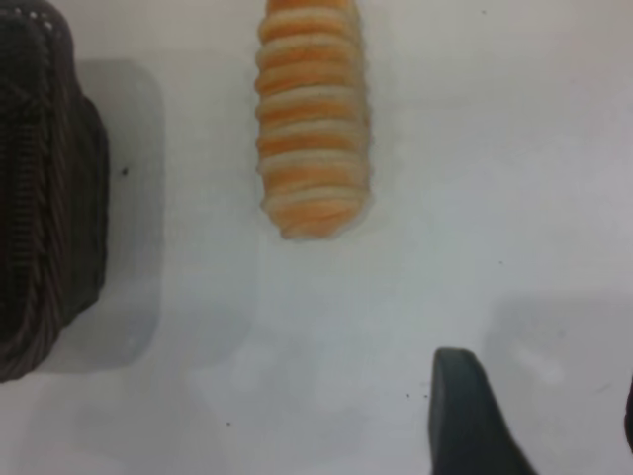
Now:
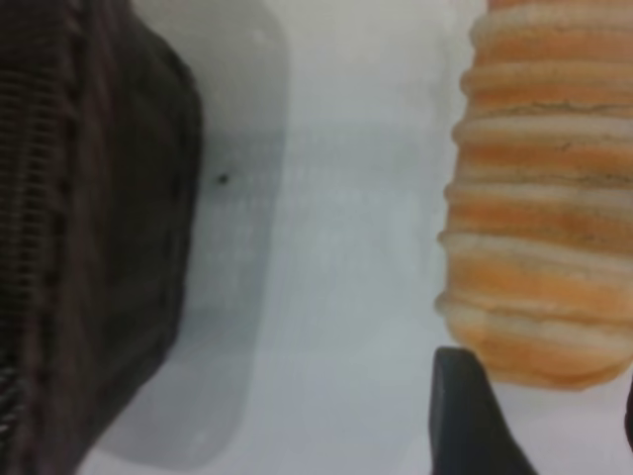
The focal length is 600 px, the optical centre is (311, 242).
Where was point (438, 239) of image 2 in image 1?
[256, 171]
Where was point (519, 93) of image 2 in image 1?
[279, 83]
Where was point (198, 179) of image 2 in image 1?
[109, 176]
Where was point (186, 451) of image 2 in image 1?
[120, 353]
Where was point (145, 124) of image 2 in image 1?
[77, 124]
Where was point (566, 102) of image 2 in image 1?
[300, 83]
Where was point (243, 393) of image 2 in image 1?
[156, 303]
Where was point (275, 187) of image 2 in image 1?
[161, 171]
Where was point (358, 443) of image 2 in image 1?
[232, 311]
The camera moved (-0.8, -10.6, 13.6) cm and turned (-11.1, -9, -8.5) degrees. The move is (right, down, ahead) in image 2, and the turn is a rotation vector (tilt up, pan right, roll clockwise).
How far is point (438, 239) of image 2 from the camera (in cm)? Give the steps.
Same point in image 1: (256, 171)
Lens distortion: small
With the camera's turn undone = (256, 171) rotated by (11.1, 9, 8.5) degrees = (371, 48)
Shift in y = 48 - 239 = -191 px
Pixels from centre = 48 - 242 = -194 px
Depth = (focal length × move down - pixels from centre × move ahead) / shift = (600 × (-10.6) - (-194) × 13.6) / (-191) = (-6360 - (-2638.4)) / (-191) = -3721.6 / (-191) = 19.5 cm
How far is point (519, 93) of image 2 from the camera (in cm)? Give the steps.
Same point in image 1: (279, 83)
Lens distortion: small
With the camera's turn undone = (279, 83) rotated by (11.1, 9, 8.5) degrees = (410, -47)
Shift in y = -47 - 93 = -140 px
Pixels from centre = -47 - 242 = -289 px
Depth = (focal length × move down - pixels from centre × move ahead) / shift = (600 × (-10.6) - (-289) × 13.6) / (-140) = (-6360 - (-3930.4)) / (-140) = -2429.6 / (-140) = 17.4 cm
